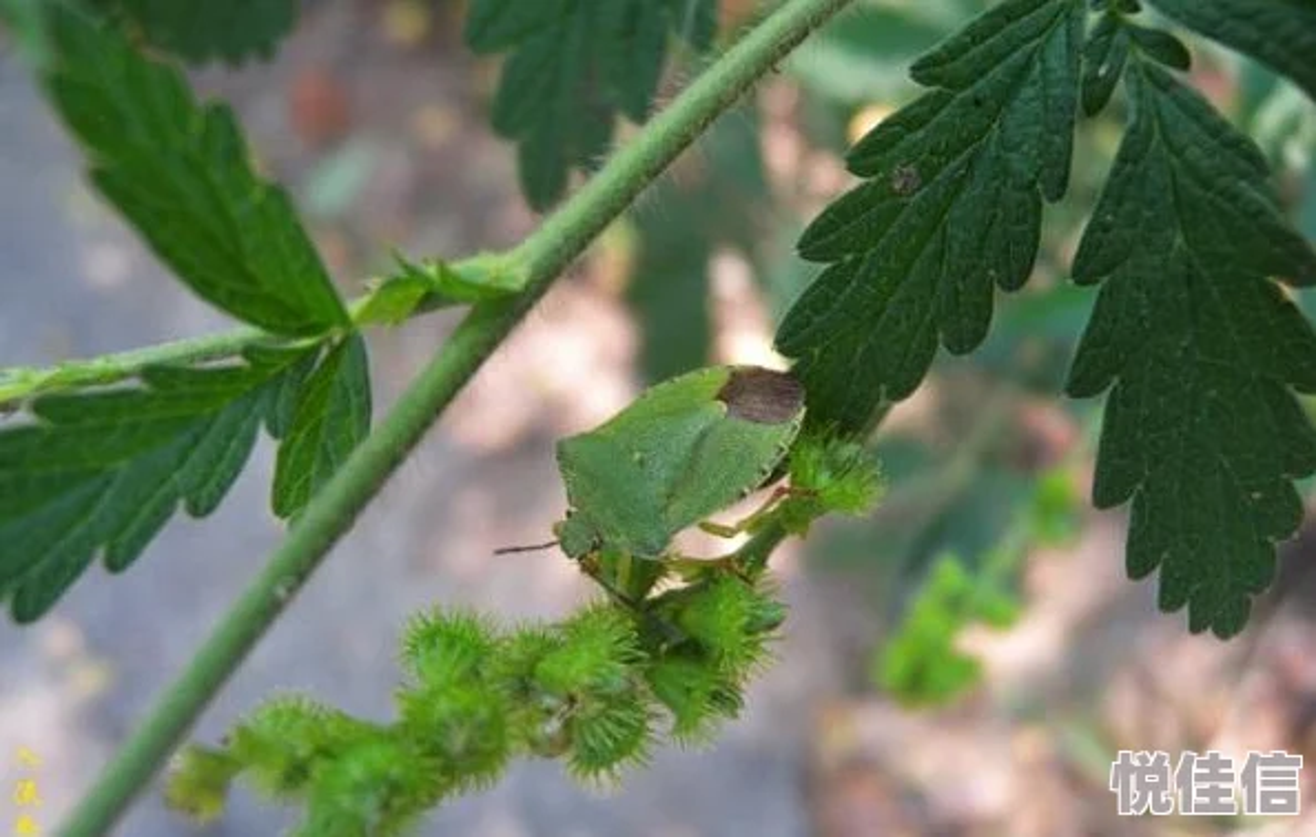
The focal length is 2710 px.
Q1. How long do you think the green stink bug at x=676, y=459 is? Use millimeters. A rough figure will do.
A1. Roughly 14 mm.

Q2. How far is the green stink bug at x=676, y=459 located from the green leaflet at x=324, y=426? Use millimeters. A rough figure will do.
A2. About 18 mm apart.

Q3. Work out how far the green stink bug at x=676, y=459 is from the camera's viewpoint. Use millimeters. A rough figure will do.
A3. Depth: 137 mm.

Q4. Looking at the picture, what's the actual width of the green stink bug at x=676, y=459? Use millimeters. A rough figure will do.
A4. Maybe 7 mm.

